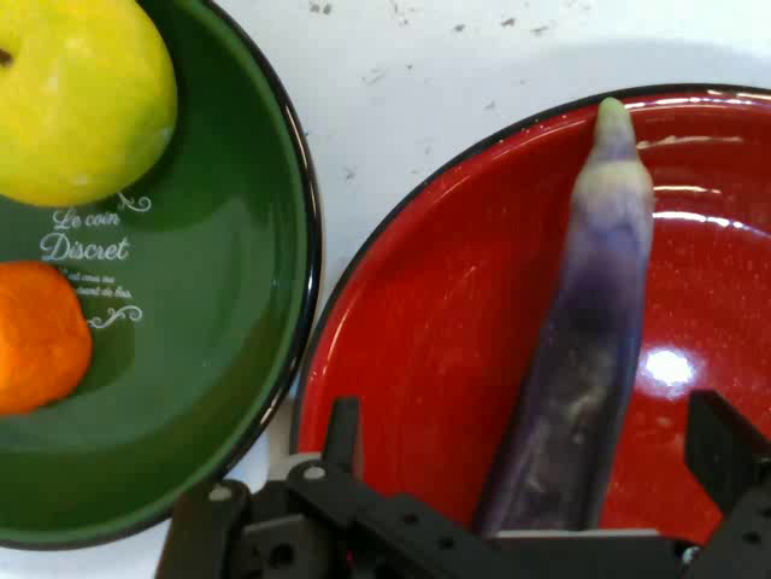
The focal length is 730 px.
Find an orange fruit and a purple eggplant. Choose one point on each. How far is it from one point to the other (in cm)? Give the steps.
Orange fruit: pixel (36, 338), depth ≈ 26.7 cm
Purple eggplant: pixel (590, 326), depth ≈ 22.4 cm
Offset in the image plane ≈ 19.0 cm
Depth offset = 26.7 - 22.4 = 4.3 cm
Total distance = sqrt(offset in the image plane^2 + depth offset^2) = sqrt(19.0^2 + 4.3^2) = 19.5 cm
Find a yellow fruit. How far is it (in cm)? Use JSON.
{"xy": [74, 97], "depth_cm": 23.0}
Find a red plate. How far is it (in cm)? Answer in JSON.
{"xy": [433, 338], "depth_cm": 27.3}
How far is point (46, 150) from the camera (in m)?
0.234
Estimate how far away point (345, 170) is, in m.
0.285
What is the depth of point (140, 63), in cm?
24.2
